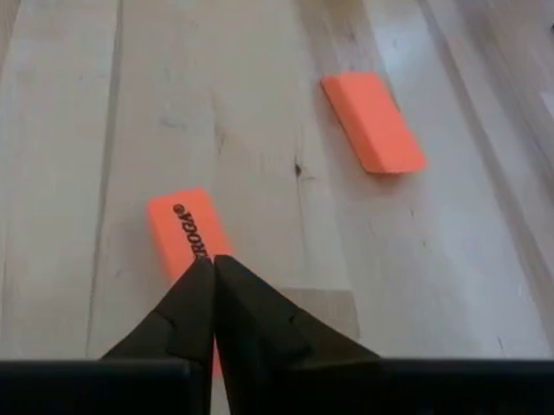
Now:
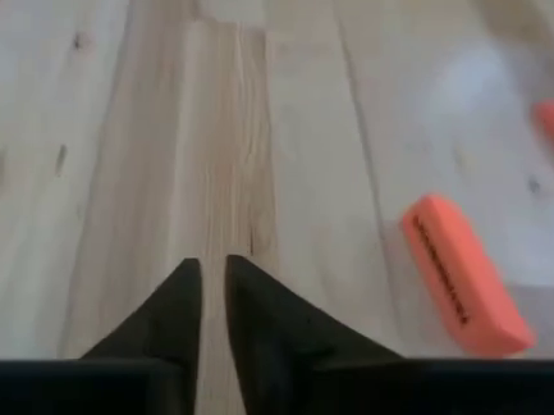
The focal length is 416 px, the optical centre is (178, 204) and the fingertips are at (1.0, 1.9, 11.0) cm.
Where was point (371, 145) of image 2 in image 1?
[119, 125]
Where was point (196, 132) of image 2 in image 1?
out of view
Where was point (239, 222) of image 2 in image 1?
out of view
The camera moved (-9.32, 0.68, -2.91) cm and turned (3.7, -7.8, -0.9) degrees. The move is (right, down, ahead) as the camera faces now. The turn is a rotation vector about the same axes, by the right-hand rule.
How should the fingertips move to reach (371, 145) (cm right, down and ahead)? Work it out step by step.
Match in image 1: (119, 125)
Lens distortion: small
Without the rotation = (119, 125) rotated by (-3.7, 7.8, 0.9) degrees = (177, 153)
Disparity in x = 177 - 371 = -194 px
Pixels from centre = 177 - 178 = -1 px
Depth = (focal length · move right - pixels from centre · move ahead) / disparity = (416 · (-9.32) - (-1) · (-2.91)) / (-194) = (-3877.12 - 2.91) / (-194) = -3880.03 / (-194) = 20.0 cm
Right of the camera = (x - centre x) · depth / focal length = (371 - 178) · 20.0 / 416 = 9.3 cm
Down from the camera = (y - centre y) · depth / focal length = (145 - 204) · 20.0 / 416 = -2.8 cm
Offset = (right, down, depth) - fingertips = (9.3, -2.8, 20.0) - (1.0, 1.9, 11.0) = (8.3, -4.7, 9.0) cm
Would closing now pinch that exact spot? no
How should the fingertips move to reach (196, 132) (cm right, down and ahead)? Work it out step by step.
Match in image 1: out of view, so can't triangulate
Estimated depth ≈ 19.7 cm
Right of the camera = (x - centre x) · depth / focal length = (196 - 178) · 19.7 / 416 = 0.9 cm
Down from the camera = (y - centre y) · depth / focal length = (132 - 204) · 19.7 / 416 = -3.4 cm
Offset = (right, down, depth) - fingertips = (0.9, -3.4, 19.7) - (1.0, 1.9, 11.0) = (-0.1, -5.3, 8.7) cm
Would closing now pinch that exact spot? no
